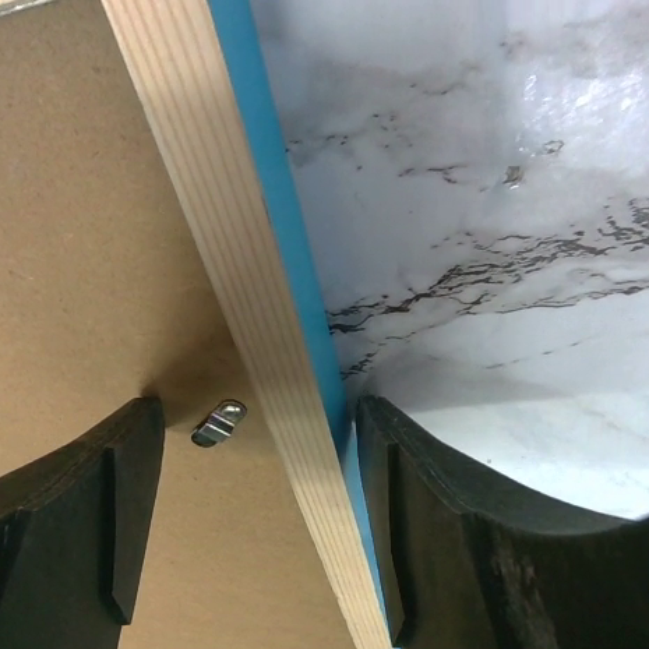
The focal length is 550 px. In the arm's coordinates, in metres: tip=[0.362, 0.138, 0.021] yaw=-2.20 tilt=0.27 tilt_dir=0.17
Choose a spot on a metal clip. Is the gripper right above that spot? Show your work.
Metal clip: at (228, 415)
Spot straight below the gripper: (260, 410)
Gap right in the picture: about -0.008 m
Gap up in the picture: about -0.001 m
Picture right, in the arm's axes = (cos(yaw), sin(yaw)) = (cos(-2.20), sin(-2.20)) = (-0.589, -0.808)
Picture up, in the arm's axes = (-sin(yaw), cos(yaw)) = (0.808, -0.589)
Move = gap right * picture right + gap up * picture up = -0.008 * (-0.589, -0.808) + (-0.001) * (0.808, -0.589) = (0.004, 0.007) m
New position = tip + move = (0.362, 0.138) + (0.004, 0.007) = (0.366, 0.145) m
Length of the move = sqrt(0.004^2 + 0.007^2) = 0.008 m
Lined up (within 0.02 m)? 0.008 < 0.02, so yes
